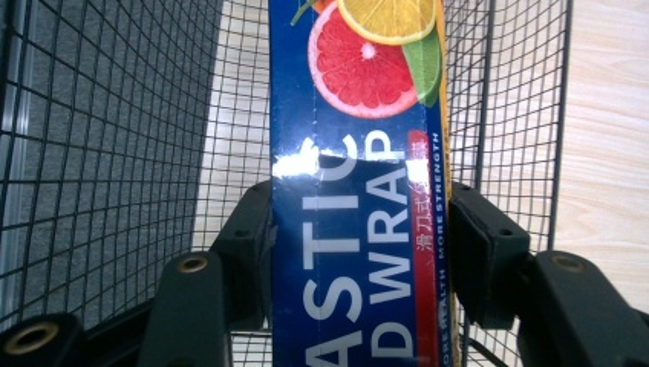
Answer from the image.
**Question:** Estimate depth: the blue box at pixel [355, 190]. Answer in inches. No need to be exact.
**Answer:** 3 in.

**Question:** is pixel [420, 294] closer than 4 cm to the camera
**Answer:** No.

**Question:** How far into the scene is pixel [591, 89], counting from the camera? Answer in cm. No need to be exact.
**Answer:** 35 cm.

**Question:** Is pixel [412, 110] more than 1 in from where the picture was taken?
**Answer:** Yes.

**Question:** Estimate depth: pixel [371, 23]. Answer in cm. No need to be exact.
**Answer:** 8 cm.

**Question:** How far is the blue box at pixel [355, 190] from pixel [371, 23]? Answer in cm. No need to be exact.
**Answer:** 4 cm.

